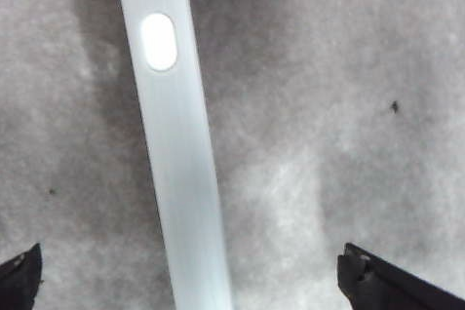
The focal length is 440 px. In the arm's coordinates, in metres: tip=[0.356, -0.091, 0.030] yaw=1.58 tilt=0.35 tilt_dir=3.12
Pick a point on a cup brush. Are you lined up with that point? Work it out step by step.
Cup brush: at (176, 181)
Where the gripper would land: (192, 257)
Gap right in the image: about -0.004 m
Gap up in the image: about 0.023 m
Image right, in the arm's axes = (cos(yaw), sin(yaw)) = (cos(1.58), sin(1.58)) = (-0.009, 1.000)
Image up, in the arm's axes = (-sin(yaw), cos(yaw)) = (-1.000, -0.009)
Move = gap right * image right + gap up * image up = -0.004 * (-0.009, 1.000) + 0.023 * (-1.000, -0.009) = (-0.023, -0.004) m
Goal = tip + move = (0.356, -0.091) + (-0.023, -0.004) = (0.333, -0.095) m
Distance to move = sqrt((-0.023)^2 + (-0.004)^2) = 0.023 m
Lined up (within 0.02 m)? 0.023 >= 0.02, so no
